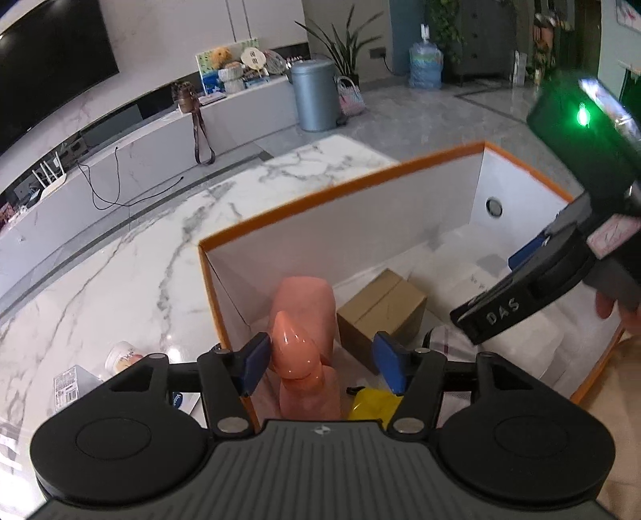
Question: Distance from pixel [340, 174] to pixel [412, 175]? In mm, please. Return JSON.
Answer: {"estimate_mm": 222}

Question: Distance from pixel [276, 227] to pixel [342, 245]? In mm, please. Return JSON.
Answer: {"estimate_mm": 71}

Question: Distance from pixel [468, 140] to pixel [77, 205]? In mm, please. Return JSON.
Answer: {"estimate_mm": 2115}

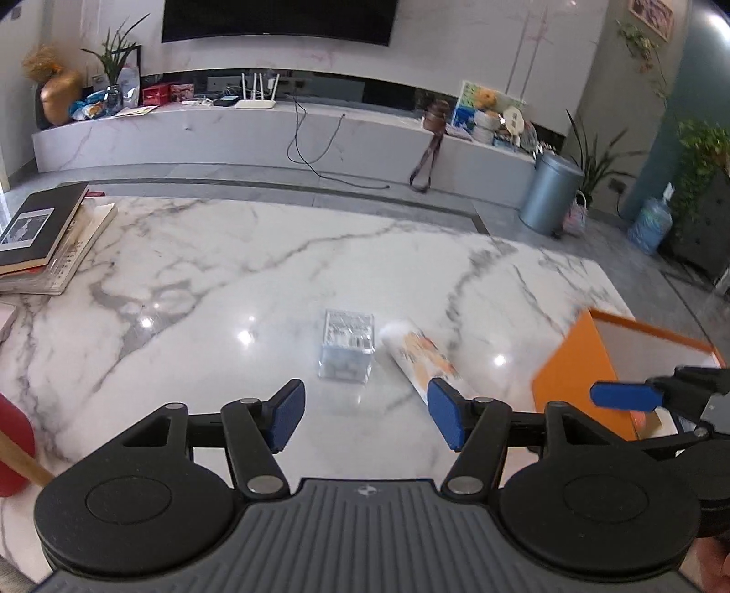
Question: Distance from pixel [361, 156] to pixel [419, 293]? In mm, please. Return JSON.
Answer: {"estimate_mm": 1348}

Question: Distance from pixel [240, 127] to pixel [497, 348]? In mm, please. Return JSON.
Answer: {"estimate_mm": 1590}

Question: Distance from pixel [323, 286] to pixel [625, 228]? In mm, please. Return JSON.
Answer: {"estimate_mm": 2712}

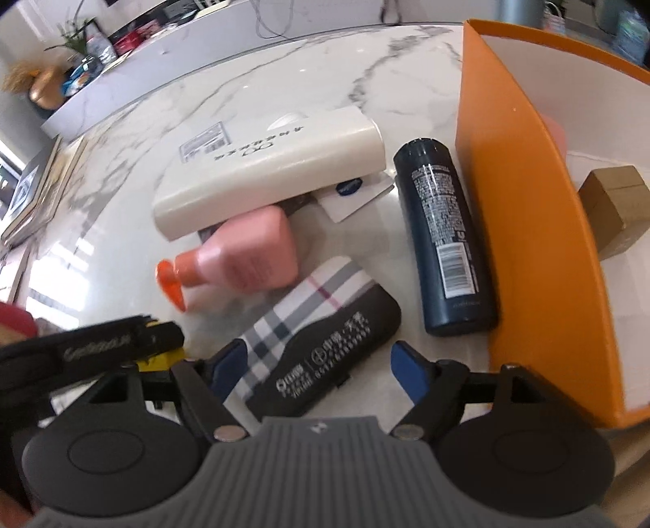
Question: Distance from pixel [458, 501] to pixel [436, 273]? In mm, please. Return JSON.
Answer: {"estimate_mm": 137}

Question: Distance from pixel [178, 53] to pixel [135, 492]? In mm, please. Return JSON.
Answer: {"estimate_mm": 1903}

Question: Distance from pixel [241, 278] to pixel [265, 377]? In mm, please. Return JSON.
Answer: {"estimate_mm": 61}

